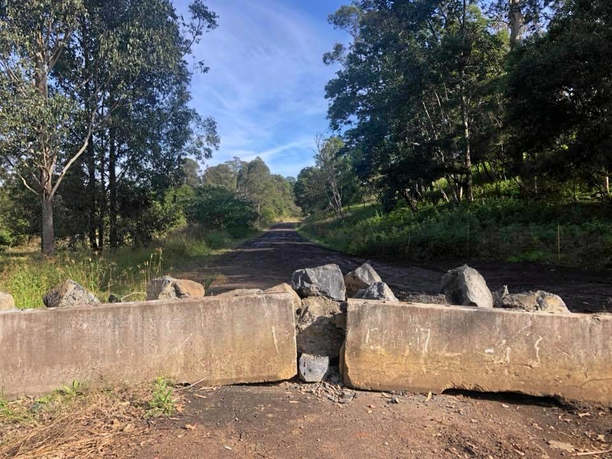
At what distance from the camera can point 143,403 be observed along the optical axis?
10.3 ft

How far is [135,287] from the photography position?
24.3ft

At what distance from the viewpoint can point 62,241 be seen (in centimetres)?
2022

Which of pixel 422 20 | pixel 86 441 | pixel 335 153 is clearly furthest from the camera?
pixel 335 153

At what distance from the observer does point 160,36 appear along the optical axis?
14273 millimetres

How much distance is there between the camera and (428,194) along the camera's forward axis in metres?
27.7

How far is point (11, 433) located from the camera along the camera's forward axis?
9.18ft

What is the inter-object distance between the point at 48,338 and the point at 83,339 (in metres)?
0.28

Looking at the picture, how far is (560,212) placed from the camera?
1441 cm

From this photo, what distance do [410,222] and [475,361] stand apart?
679 inches

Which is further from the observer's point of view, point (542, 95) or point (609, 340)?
point (542, 95)

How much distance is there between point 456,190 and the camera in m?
21.6

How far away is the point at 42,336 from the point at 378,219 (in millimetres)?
22487

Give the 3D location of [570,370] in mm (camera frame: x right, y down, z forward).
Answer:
(2096, 1115, 3232)

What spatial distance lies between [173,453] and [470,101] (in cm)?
1993

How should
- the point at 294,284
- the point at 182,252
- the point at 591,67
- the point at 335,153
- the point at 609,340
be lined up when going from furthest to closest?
the point at 335,153 > the point at 182,252 > the point at 591,67 > the point at 294,284 > the point at 609,340

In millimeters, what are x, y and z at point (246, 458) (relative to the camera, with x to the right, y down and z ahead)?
(-359, 1381, 2455)

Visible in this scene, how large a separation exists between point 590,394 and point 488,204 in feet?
51.2

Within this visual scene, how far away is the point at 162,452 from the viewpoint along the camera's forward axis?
99.3 inches

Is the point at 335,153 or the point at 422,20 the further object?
the point at 335,153

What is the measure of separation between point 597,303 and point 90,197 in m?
19.7

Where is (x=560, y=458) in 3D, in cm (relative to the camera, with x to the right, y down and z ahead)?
(158, 142, 253)

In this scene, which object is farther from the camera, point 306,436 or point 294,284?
point 294,284
